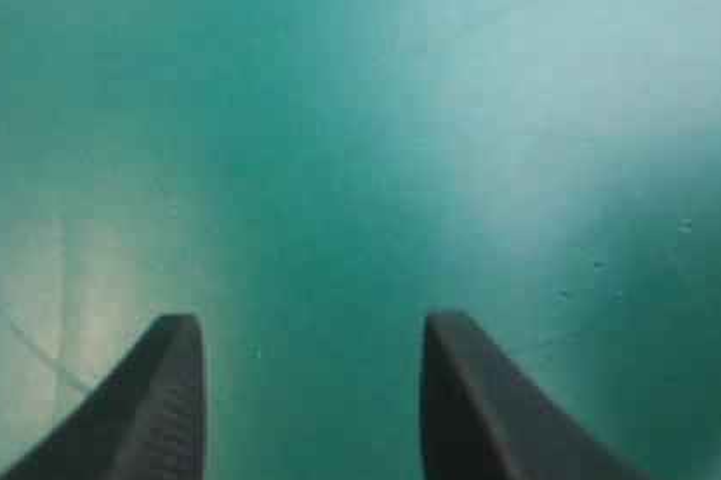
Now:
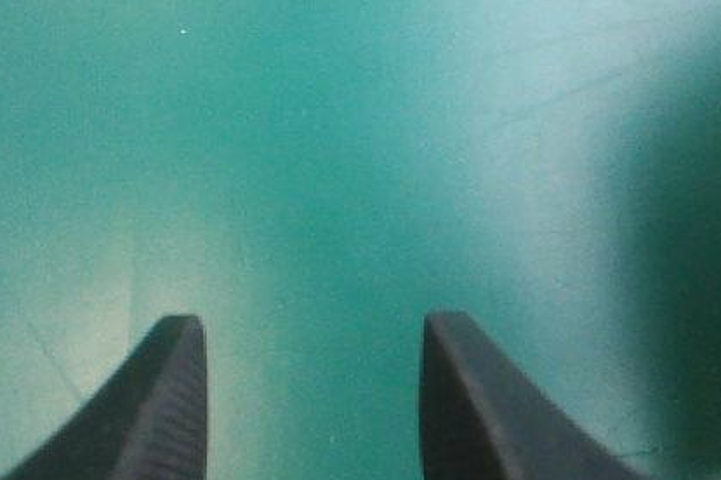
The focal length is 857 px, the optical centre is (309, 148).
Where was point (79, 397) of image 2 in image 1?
[24, 347]
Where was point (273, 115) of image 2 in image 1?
[200, 72]
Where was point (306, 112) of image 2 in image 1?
[232, 68]
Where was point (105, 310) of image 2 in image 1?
[45, 264]
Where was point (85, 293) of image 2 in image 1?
[26, 248]
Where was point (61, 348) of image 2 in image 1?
[5, 302]
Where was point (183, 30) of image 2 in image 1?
out of view
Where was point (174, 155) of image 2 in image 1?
[106, 114]
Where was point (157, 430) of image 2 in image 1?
on the gripper
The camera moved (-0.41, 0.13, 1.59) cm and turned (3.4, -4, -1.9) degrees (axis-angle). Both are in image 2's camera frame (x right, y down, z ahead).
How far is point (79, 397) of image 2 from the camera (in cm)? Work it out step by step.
Match in image 1: (24, 347)
Lens distortion: small
Without the rotation = (24, 347) rotated by (-3.4, 4, 1.9) degrees = (78, 388)
Shift in y = 388 - 397 = -9 px, too small to triangulate
Depth ≈ 28.4 cm
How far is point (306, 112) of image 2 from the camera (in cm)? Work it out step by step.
Match in image 1: (232, 68)
Lens distortion: small
Without the rotation = (232, 68) rotated by (-3.4, 4, 1.9) degrees = (294, 118)
Shift in x = 294 - 306 = -12 px
Pixels from centre = 294 - 309 = -15 px
Depth = (focal length * move right - pixels from centre * move ahead) / shift = (857 * (-0.41) - (-15) * 1.59) / (-12) = (-351.37 - (-23.85)) / (-12) = -327.52 / (-12) = 27.3 cm
